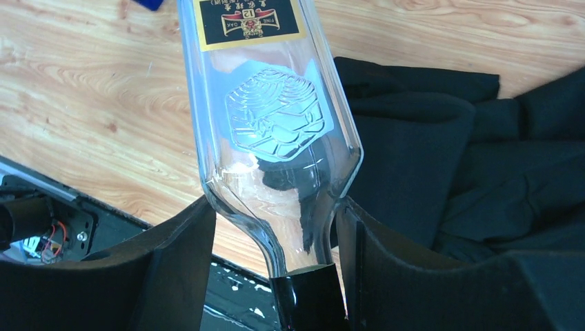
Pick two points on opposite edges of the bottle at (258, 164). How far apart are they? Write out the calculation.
True size: about 6.4 cm
Edges: (199, 172), (362, 151)
Apparent size = sqrt((362 - 199)^2 + (172 - 151)^2) = 164 px
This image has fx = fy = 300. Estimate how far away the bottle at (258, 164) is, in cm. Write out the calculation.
Depth = focal length * true size / apparent size = 300 * 6.4 / 164 = 11.7 cm
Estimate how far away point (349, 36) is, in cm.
33.3
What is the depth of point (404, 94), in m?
0.269
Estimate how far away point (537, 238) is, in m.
0.240
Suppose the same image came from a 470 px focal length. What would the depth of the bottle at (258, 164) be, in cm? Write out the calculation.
Depth = focal length * true size / apparent size = 470 * 6.4 / 164 = 18.3 cm
